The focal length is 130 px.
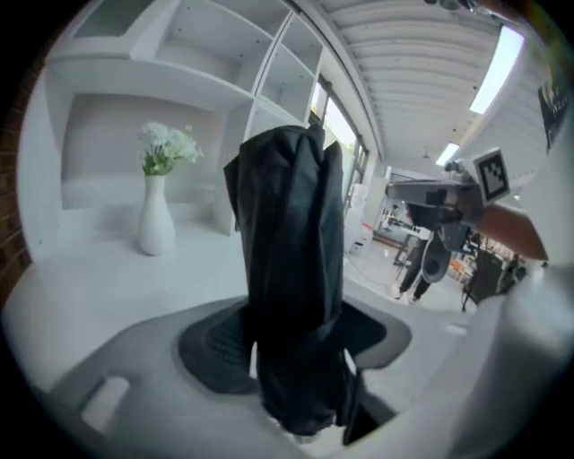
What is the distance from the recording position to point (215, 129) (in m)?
0.494

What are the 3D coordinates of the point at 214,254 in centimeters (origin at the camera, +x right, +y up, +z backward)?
(-21.4, -7.3, -34.4)

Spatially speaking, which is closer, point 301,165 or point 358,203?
point 301,165

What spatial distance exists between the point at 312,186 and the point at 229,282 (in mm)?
279

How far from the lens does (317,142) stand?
72mm

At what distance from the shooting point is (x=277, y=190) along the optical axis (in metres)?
0.071

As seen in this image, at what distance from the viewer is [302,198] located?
0.071 metres

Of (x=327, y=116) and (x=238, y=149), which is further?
(x=327, y=116)

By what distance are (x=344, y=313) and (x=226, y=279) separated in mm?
267

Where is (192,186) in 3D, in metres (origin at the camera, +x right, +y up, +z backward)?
(-0.458, 0.191, -0.528)

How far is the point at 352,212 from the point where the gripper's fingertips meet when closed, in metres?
2.492

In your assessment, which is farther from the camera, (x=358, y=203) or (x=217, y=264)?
(x=358, y=203)

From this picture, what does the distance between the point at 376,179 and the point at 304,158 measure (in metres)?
3.930

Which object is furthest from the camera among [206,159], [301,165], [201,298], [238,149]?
[206,159]

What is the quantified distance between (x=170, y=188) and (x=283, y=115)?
560 mm

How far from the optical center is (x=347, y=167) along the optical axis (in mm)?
2564

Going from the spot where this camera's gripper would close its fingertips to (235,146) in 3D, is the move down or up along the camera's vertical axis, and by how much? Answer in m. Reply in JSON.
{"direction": "up", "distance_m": 0.338}

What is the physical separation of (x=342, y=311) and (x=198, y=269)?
31.4 centimetres

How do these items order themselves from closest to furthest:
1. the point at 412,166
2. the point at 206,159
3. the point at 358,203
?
the point at 206,159, the point at 358,203, the point at 412,166

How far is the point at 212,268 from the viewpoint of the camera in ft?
0.945

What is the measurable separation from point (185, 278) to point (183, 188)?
18.48 inches

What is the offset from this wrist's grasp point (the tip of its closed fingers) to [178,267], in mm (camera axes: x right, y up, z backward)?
(-268, -38, -142)

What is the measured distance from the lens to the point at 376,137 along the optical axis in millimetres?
2466

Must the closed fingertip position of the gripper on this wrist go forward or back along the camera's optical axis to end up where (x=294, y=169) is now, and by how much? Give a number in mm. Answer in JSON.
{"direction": "back", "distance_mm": 41}

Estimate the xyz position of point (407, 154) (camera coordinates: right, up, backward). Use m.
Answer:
(3.229, 2.057, -2.800)

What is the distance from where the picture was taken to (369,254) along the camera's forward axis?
2.859m

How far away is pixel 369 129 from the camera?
2104 millimetres
